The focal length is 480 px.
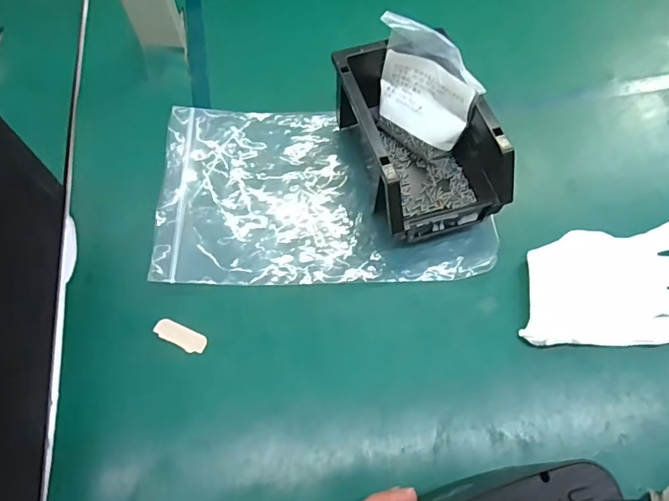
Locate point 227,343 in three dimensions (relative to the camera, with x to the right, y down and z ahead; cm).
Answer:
(-8.1, 7.1, 36.6)

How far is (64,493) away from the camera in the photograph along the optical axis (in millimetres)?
320

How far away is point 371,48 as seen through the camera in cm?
40.5

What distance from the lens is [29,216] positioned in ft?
1.191

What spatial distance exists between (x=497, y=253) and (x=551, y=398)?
115 mm

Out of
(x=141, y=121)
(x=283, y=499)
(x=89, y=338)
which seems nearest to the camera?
(x=283, y=499)

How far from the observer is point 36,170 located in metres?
0.382

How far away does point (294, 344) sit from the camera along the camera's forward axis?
364 mm

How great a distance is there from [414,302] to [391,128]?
15.9cm

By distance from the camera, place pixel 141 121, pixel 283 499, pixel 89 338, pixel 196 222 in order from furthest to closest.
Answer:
pixel 141 121
pixel 196 222
pixel 89 338
pixel 283 499

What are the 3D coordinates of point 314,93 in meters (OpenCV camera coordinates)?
(-0.021, -0.160, 0.493)

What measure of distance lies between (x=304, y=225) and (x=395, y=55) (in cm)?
16.0

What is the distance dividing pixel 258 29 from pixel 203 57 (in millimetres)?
77

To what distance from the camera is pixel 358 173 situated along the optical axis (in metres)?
0.436

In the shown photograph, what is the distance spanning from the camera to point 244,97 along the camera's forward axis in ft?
1.585

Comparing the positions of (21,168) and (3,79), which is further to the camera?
(3,79)

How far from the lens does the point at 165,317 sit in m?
0.371

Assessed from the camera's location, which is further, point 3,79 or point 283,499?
point 3,79

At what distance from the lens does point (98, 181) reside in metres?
0.419

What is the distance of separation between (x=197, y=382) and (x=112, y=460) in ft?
0.245

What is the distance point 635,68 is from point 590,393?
1.133 feet

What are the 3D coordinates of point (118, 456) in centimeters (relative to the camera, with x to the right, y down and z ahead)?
(-15.0, 14.3, 33.1)

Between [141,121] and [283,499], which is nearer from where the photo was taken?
[283,499]
